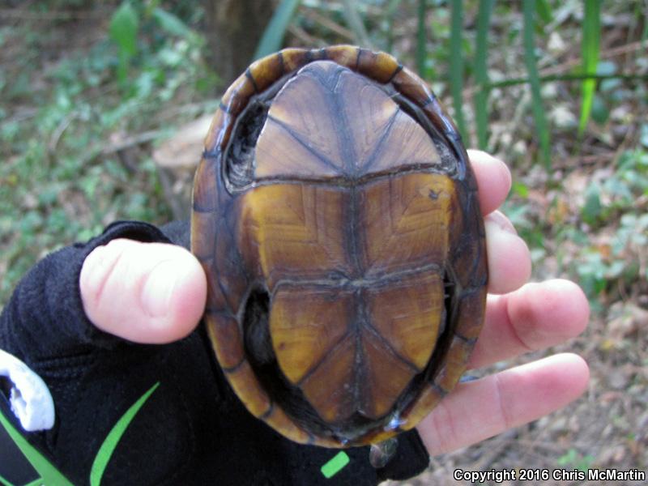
> What's the depth to the yellow turtle shell? No need to be exact.
That's 9 inches.
> Determine the physical width of the yellow turtle shell. No need to be exact.
It's about 3 inches across.
